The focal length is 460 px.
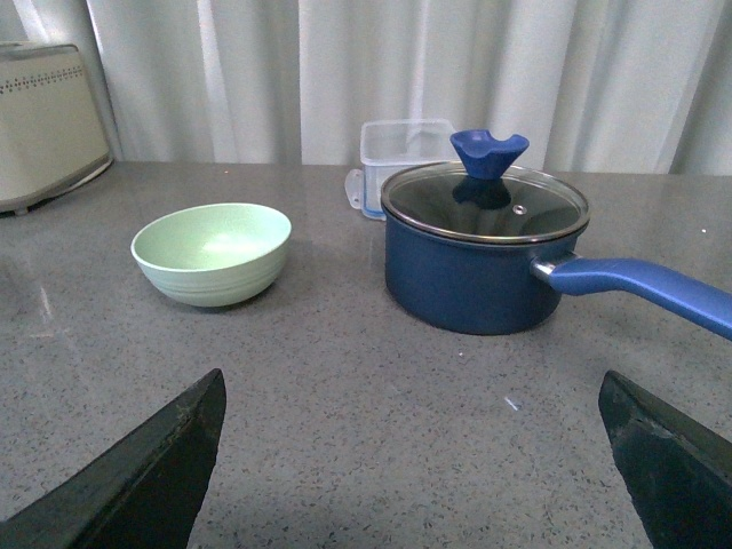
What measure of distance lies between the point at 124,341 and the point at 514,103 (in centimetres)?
62.2

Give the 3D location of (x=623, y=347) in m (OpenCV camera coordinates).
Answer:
(0.203, 0.053, 0.356)

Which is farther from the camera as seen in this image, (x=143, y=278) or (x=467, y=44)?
(x=467, y=44)

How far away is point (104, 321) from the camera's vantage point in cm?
38.4

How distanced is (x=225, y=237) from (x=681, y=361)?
1.350 feet

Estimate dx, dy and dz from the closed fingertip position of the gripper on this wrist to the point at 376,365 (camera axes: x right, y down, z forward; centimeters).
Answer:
(0.0, 4.1, 23.7)

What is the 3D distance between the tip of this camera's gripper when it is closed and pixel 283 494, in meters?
0.183

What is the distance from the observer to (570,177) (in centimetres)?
71.2

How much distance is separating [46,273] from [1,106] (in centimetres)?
23.5

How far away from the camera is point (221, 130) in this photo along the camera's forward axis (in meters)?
0.746

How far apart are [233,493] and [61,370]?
0.182 meters

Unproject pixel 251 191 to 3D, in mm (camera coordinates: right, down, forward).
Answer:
(-167, -128, 660)

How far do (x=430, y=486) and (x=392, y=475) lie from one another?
22 mm

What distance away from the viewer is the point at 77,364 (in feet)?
1.110

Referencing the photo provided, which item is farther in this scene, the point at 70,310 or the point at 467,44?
the point at 467,44

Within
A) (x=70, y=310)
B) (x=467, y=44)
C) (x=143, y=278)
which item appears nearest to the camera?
(x=70, y=310)

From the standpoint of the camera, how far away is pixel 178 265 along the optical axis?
0.425 meters

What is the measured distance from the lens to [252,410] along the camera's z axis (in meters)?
0.300

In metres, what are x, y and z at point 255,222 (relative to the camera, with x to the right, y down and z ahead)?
(-0.110, -0.057, 0.452)

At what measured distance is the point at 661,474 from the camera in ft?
0.268

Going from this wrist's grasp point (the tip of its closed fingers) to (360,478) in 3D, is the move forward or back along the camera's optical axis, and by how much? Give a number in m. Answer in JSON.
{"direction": "forward", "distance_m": 0.155}

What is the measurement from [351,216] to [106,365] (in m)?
0.330

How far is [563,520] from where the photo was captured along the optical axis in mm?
234

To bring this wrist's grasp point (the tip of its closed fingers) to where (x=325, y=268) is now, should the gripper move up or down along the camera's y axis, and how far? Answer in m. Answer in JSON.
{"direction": "up", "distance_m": 0.034}

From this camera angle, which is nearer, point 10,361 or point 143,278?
point 10,361

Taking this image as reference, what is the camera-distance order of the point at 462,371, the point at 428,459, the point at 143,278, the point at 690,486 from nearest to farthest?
the point at 690,486 → the point at 428,459 → the point at 462,371 → the point at 143,278

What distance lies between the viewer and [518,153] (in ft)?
1.141
